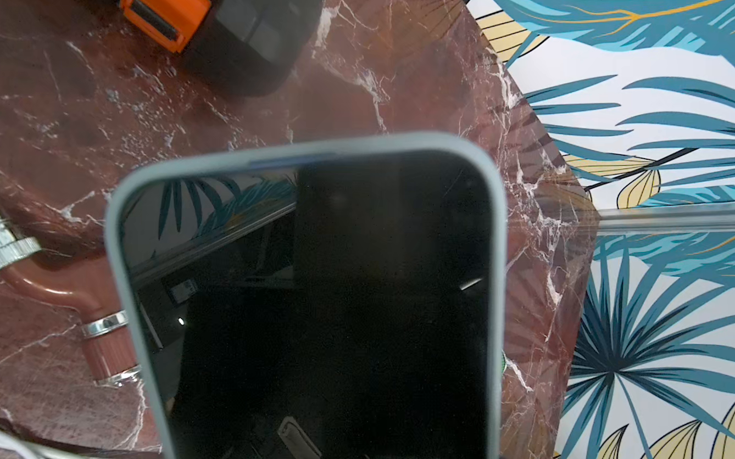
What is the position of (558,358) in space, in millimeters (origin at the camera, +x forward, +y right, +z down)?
(635, 315, 206)

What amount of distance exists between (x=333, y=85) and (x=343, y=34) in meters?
0.043

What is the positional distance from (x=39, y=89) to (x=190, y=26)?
3.52 inches

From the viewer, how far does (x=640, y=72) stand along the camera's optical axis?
0.508 m

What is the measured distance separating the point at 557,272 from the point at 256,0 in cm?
59.6

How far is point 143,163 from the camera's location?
224 millimetres

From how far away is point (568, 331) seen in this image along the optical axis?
0.664 meters

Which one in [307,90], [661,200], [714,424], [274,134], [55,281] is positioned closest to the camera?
[55,281]

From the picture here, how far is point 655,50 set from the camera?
47.9 cm

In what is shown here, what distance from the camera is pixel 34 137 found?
188mm

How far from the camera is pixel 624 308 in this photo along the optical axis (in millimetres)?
722

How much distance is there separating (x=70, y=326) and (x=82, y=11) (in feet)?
0.554

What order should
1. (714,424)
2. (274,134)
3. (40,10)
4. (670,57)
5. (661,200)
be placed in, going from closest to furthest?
(40,10) < (274,134) < (670,57) < (714,424) < (661,200)

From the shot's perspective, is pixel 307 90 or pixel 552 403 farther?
pixel 552 403

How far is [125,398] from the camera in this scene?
21.0 cm

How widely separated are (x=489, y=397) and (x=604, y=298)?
80.6 cm

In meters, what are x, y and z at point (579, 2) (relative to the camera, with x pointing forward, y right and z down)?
(0.452, 0.229, -0.231)

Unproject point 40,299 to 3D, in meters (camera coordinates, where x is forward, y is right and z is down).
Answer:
(0.171, -0.168, 0.034)

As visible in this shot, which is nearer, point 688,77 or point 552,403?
point 688,77

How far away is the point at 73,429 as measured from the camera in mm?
191

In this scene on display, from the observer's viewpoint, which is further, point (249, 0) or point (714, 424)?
point (714, 424)

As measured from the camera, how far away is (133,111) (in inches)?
8.74

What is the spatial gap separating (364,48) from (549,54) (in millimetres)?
289
